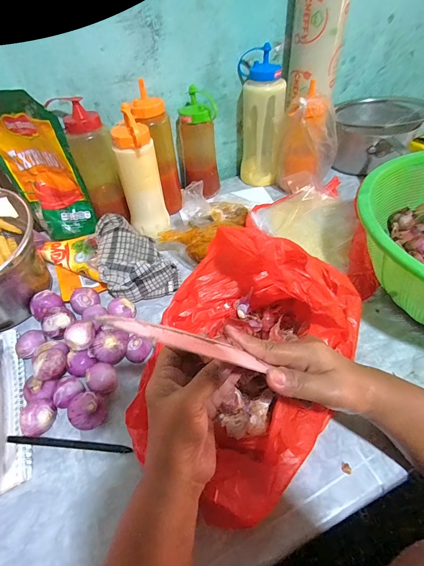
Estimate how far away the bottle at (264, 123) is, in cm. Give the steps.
Edges: (261, 46), (265, 186)
Actual span ~ 29.2 cm
Span in pixels = sqrt((265 - 261)**2 + (186 - 46)**2) = 140 px
Focal length ~ 310 px
Distance from the camera = focal length * actual span / span in pixels = 310 * 29.2 / 140 = 64.7 cm
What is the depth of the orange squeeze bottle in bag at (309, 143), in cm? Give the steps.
Edges: (312, 79), (305, 187)
Actual span ~ 21.7 cm
Span in pixels = sqrt((312 - 305)**2 + (187 - 79)**2) = 108 px
Distance from the camera = focal length * actual span / span in pixels = 310 * 21.7 / 108 = 62.3 cm
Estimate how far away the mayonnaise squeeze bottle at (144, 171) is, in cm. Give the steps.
Edges: (121, 104), (155, 239)
Actual span ~ 23.9 cm
Span in pixels = sqrt((155 - 121)**2 + (239 - 104)**2) = 139 px
Distance from the camera = focal length * actual span / span in pixels = 310 * 23.9 / 139 = 53.3 cm
